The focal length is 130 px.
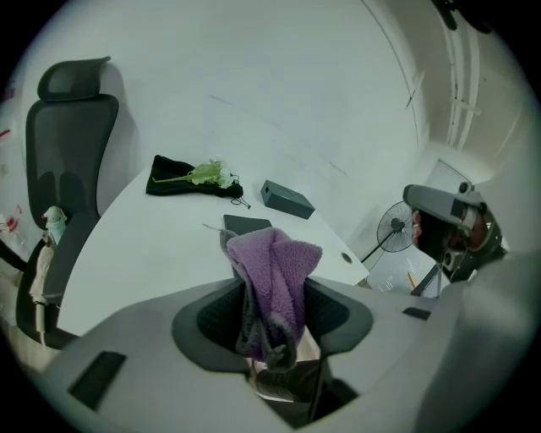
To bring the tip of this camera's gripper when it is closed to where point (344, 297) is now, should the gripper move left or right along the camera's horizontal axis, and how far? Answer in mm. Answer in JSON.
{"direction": "right", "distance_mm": 38}

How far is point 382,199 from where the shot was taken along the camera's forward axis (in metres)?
1.438

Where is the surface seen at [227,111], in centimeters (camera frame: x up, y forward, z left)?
(41.4, 40.1, 17.0)

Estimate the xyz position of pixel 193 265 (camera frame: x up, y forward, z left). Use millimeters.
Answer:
(-91, 204, 143)

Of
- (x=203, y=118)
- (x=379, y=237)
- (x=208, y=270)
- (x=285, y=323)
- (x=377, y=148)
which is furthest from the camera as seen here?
(x=379, y=237)

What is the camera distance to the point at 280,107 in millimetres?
456

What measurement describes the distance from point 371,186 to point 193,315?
5.161ft

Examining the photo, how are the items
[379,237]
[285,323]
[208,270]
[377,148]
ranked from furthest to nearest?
[379,237]
[377,148]
[208,270]
[285,323]

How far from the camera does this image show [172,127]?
356 mm

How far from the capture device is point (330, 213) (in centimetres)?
111.8

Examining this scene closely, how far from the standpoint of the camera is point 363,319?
0.144 ft

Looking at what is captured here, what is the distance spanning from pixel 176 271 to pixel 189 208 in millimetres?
187

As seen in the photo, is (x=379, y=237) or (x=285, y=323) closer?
(x=285, y=323)

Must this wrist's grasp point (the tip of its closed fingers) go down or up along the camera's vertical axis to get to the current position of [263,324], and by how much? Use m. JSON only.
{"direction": "down", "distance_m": 0.032}

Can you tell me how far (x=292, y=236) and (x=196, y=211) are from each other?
1.036ft

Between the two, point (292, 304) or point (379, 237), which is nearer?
point (292, 304)

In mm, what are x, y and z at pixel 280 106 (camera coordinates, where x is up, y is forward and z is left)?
(480, 450, -39)

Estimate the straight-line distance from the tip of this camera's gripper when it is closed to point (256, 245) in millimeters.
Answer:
35

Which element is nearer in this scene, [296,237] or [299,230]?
[296,237]

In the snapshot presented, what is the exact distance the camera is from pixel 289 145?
0.588 metres

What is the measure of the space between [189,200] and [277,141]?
0.468 metres

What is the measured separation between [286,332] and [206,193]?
43.1 centimetres

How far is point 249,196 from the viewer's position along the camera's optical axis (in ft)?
1.769

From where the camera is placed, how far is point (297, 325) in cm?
8.4

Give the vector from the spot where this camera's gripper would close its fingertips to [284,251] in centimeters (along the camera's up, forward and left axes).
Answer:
(2.4, -0.4, -0.3)

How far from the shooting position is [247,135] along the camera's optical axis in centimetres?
49.3

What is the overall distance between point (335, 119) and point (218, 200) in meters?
0.733
